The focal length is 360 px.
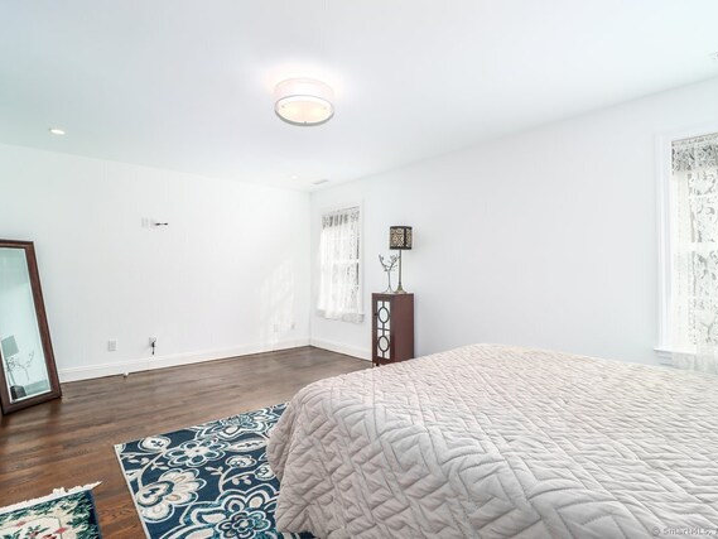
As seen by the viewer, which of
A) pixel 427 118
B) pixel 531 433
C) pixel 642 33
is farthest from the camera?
pixel 427 118

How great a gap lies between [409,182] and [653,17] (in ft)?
9.09

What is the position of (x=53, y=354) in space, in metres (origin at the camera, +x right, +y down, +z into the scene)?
(-3.14, 0.87, 3.76)

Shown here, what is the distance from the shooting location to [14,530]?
166 centimetres

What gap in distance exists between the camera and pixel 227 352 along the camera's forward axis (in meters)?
5.10

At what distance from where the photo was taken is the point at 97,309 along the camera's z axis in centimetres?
417

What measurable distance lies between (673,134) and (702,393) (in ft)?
6.36

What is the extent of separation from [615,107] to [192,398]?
4.40 m

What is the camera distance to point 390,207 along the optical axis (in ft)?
15.4

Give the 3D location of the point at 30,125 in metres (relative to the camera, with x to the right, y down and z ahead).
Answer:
(-2.90, -1.27, 3.23)

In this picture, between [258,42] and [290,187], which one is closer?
[258,42]

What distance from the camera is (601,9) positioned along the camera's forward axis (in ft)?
5.96

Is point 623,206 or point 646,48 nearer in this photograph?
point 646,48

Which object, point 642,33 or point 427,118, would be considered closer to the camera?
point 642,33

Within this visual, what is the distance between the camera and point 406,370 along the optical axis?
196 centimetres

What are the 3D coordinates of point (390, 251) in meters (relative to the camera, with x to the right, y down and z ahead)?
(0.41, -0.23, 4.69)

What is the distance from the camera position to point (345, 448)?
1401 millimetres

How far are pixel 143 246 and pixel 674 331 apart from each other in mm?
5280

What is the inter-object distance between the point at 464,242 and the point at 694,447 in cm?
294

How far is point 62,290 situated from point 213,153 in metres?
2.23

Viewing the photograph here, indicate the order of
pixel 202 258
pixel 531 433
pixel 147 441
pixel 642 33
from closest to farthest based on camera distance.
pixel 531 433
pixel 642 33
pixel 147 441
pixel 202 258

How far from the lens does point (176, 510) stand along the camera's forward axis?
1791 millimetres

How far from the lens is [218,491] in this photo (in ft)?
6.38
